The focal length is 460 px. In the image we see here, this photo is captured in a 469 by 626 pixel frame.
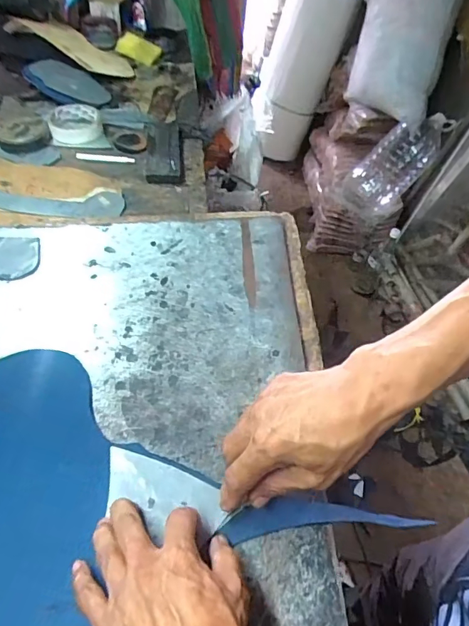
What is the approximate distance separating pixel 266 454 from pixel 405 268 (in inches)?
64.98

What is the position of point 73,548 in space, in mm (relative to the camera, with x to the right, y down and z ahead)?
(-126, 184, 359)

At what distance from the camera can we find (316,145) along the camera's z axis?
6.650 feet

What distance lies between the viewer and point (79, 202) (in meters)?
0.639

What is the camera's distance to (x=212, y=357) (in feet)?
1.565

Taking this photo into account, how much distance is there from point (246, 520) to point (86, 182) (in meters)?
0.518

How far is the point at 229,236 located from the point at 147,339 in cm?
17.5

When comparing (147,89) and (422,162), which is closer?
(147,89)

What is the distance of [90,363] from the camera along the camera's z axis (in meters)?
0.468

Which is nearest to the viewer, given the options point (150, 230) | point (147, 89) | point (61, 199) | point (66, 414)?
point (66, 414)

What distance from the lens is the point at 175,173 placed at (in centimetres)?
68.7

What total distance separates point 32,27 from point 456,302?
95.4 centimetres

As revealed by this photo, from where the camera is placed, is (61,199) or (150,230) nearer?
(150,230)

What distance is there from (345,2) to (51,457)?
2100 mm

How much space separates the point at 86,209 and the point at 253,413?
421 millimetres

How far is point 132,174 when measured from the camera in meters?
0.702

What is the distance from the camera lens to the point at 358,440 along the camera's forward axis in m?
0.308

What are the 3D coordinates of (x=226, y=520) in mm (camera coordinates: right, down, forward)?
(-7, 169, 377)

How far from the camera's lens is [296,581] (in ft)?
1.171

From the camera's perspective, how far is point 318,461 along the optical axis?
0.313 m

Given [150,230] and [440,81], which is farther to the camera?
[440,81]

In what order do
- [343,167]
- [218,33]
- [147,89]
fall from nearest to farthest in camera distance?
1. [147,89]
2. [218,33]
3. [343,167]

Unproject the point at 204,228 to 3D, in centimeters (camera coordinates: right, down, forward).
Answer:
(-3.9, -10.7, 58.5)
